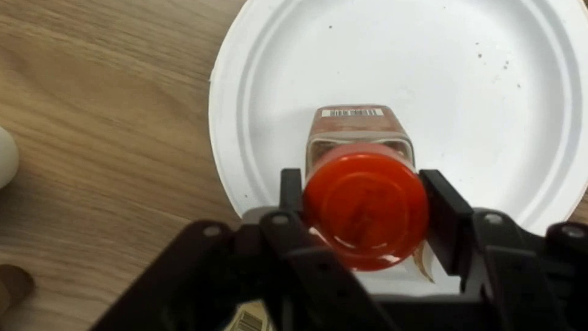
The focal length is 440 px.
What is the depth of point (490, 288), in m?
0.09
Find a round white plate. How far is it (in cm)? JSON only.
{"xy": [420, 16], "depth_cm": 25.7}
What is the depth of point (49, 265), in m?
0.29
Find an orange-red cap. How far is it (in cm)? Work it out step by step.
Location: (366, 209)
Opposite edges: (322, 157), (413, 250)
Size in the image = sqrt((413 - 322)**2 + (250 - 157)**2) = 130 px
True size ~ 4.4 cm
Depth = focal length * true size / size in the image = 440 * 4.4 / 130 = 14.9 cm
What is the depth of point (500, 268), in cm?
9.6
